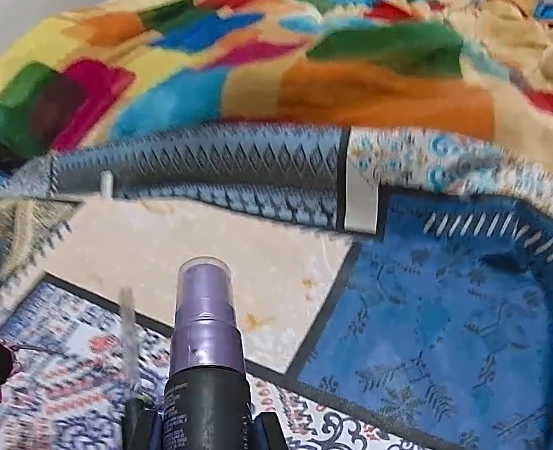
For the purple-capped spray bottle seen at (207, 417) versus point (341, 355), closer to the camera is the purple-capped spray bottle seen at (207, 417).
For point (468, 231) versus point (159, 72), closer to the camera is point (468, 231).
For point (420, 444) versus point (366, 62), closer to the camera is point (420, 444).
